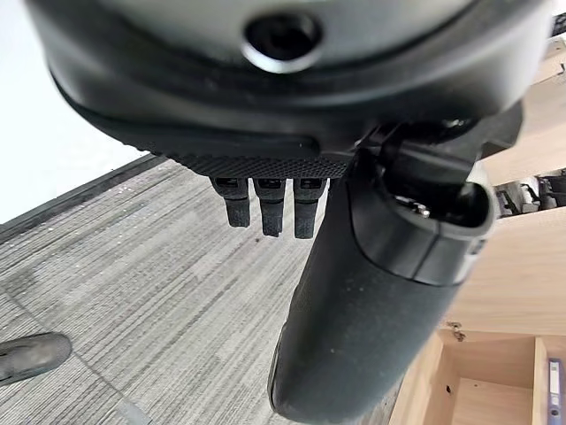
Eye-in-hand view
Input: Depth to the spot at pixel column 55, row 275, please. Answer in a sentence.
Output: From where the picture was taken, the spot at pixel column 55, row 275 is about 0.497 metres away.
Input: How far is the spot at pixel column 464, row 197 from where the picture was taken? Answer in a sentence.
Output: The spot at pixel column 464, row 197 appears at a camera distance of 0.060 metres.
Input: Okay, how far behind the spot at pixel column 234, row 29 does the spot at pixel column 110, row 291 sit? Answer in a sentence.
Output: From the camera, the spot at pixel column 110, row 291 is more distant than the spot at pixel column 234, row 29 by 0.503 metres.
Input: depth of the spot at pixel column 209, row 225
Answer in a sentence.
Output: From the lens, the spot at pixel column 209, row 225 is about 0.709 metres away.
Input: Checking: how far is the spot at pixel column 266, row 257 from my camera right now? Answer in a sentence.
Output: Along the camera's viewing axis, the spot at pixel column 266, row 257 is 0.816 metres out.
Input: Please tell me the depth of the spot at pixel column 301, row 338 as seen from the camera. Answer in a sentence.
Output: From where the picture was taken, the spot at pixel column 301, row 338 is about 0.075 metres away.
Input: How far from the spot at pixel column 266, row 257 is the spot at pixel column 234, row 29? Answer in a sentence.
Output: Measured in 3D, the distance from the spot at pixel column 234, row 29 to the spot at pixel column 266, row 257 is 0.787 metres.
